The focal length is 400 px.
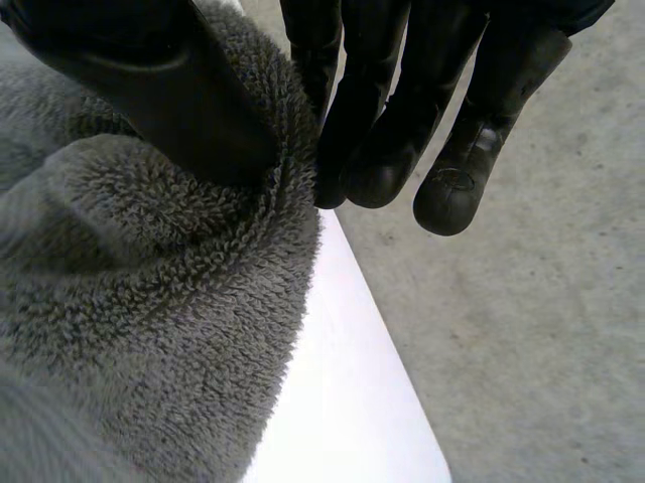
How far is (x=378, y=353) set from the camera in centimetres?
67.0

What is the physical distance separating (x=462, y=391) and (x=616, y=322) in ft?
0.834

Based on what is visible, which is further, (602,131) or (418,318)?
(418,318)

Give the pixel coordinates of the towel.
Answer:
[152,301]

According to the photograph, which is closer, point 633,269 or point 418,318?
point 633,269

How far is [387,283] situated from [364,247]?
0.257 feet

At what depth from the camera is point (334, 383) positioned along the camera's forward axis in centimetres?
56.6

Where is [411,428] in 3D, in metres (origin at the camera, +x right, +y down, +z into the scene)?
(0.155, 0.318, 0.660)

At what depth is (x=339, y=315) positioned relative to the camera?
0.635 m

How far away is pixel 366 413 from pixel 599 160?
19.49 inches

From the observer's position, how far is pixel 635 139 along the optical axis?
53.4 centimetres

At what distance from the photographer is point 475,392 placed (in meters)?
0.660

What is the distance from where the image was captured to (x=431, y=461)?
667 millimetres

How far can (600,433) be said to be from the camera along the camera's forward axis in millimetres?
579

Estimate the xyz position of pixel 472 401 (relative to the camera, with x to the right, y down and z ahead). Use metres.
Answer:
(0.257, 0.276, 0.663)

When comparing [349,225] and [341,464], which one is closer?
[341,464]

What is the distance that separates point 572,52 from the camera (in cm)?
56.2

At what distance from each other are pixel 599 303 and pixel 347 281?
37.6 cm
